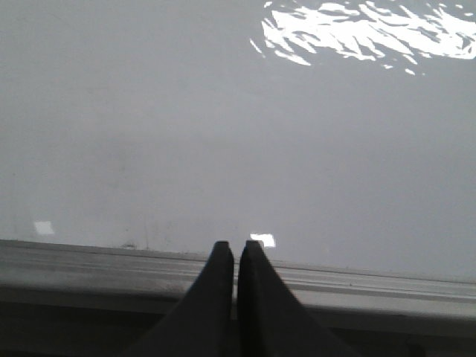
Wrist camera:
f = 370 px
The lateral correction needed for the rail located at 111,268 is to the left.
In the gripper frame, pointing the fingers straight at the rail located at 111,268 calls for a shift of 56 mm left and 31 mm down.
